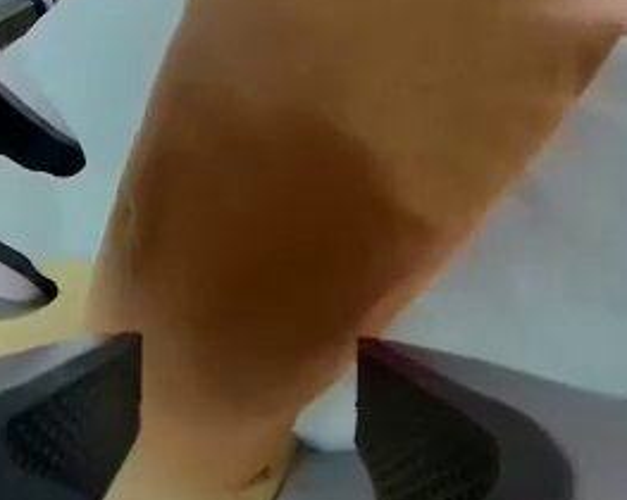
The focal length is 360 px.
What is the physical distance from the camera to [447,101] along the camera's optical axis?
0.099 meters

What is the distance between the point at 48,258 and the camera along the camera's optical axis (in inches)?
13.89

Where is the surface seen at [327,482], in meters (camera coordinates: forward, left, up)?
(0.247, -0.014, -0.165)

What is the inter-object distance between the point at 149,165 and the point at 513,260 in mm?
161

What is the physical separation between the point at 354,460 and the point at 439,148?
230mm

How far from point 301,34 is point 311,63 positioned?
1.0cm

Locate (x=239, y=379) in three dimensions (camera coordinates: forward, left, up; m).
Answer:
(0.170, 0.033, -0.063)

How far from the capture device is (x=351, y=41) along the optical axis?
9.8 cm

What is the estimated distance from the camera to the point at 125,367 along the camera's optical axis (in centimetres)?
8.3

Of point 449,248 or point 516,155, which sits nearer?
point 516,155

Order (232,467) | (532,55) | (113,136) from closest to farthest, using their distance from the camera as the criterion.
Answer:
1. (532,55)
2. (232,467)
3. (113,136)

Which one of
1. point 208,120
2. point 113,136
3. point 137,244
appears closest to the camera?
point 208,120

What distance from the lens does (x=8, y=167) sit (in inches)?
12.83

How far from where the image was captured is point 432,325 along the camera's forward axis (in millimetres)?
167

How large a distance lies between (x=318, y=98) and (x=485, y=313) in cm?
11.6

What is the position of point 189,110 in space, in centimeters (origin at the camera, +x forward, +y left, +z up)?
(12.7, 4.8, 5.4)

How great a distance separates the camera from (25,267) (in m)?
0.102

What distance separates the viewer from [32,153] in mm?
132

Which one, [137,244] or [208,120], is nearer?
[208,120]

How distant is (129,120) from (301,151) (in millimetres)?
273

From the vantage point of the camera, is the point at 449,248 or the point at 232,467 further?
the point at 232,467

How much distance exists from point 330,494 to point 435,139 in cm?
24.4

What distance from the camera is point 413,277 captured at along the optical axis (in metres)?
0.131
